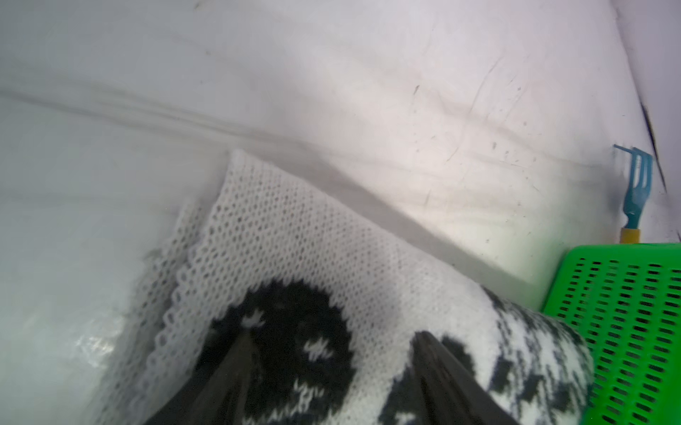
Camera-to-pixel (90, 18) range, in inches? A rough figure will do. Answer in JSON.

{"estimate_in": 3}

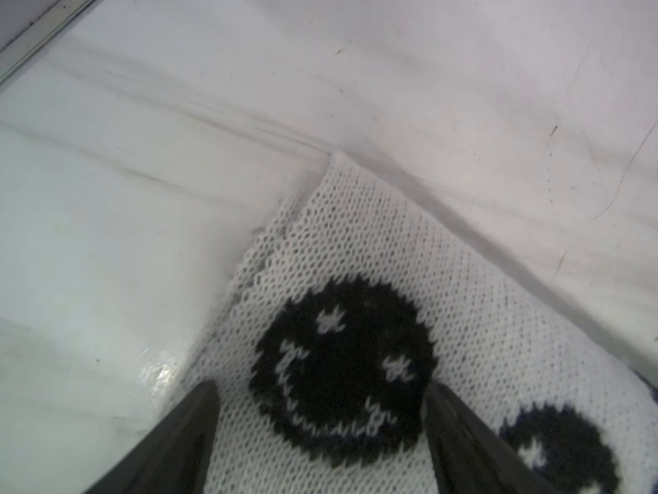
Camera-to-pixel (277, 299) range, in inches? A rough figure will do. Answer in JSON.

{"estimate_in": 4}

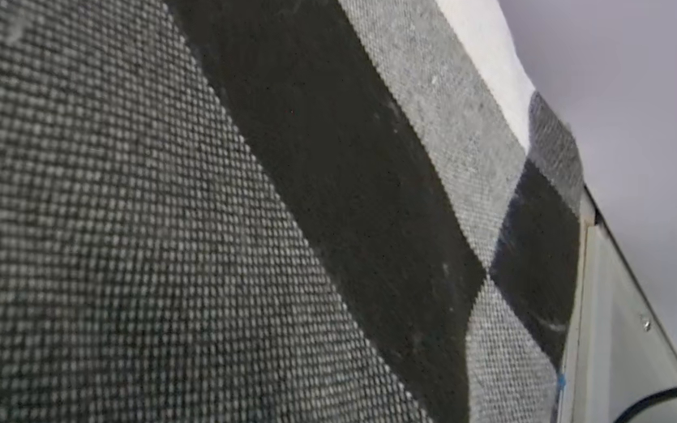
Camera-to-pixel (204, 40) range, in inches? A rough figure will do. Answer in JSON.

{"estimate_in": 5}

